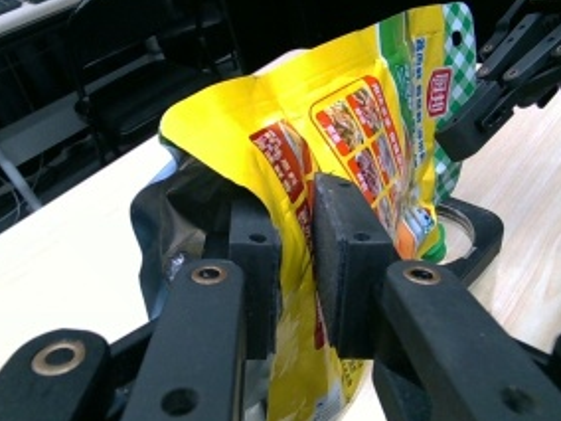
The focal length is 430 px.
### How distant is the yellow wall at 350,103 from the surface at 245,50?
about 1.861 meters

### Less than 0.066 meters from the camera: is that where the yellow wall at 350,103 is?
no

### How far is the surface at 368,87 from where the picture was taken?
about 0.163 meters

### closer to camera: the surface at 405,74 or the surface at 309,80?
the surface at 309,80

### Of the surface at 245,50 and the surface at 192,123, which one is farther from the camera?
the surface at 245,50

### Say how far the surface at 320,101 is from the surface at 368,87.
about 0.033 meters

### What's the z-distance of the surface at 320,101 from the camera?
about 0.139 meters

